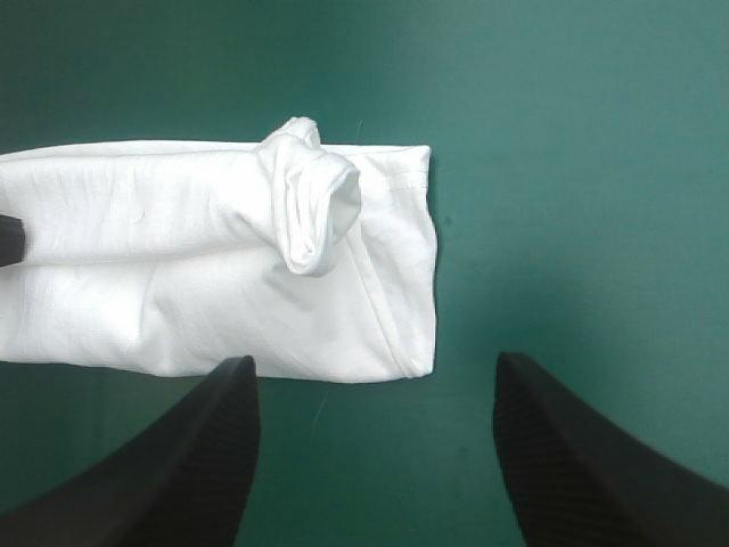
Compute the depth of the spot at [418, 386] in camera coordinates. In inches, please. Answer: Roughly 10.6 in.
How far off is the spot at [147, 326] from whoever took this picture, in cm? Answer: Around 29.8 cm.
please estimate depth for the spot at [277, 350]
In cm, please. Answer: Looks like 26.4 cm.
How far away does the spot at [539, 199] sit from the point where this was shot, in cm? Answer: Around 25.9 cm.
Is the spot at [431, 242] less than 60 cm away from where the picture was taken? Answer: yes
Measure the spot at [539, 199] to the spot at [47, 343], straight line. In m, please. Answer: Straight line: 0.269 m.
